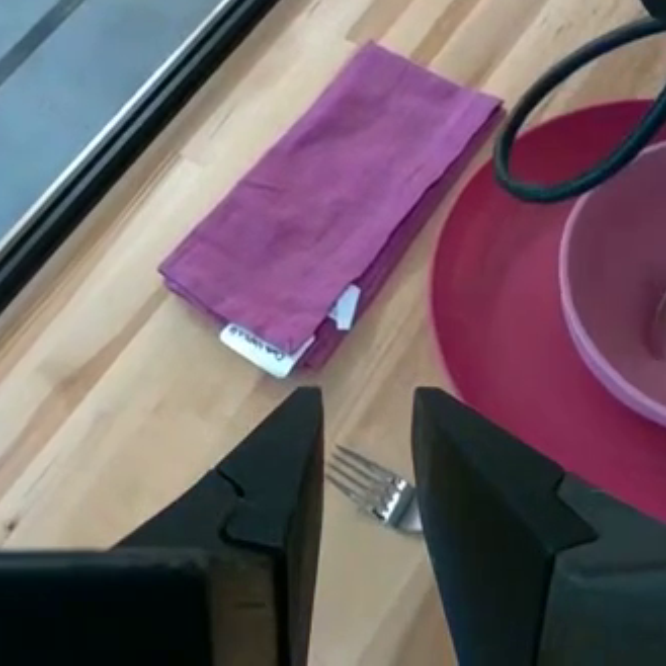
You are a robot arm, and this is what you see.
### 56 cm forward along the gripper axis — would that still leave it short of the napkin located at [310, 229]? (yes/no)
No.

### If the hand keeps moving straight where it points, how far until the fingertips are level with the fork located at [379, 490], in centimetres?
21.1 cm.

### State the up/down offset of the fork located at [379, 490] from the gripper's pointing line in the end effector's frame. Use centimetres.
Down 16.5 cm.

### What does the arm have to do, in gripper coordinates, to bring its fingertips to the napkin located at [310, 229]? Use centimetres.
Left 1.7 cm / down 4.3 cm / forward 32.3 cm.

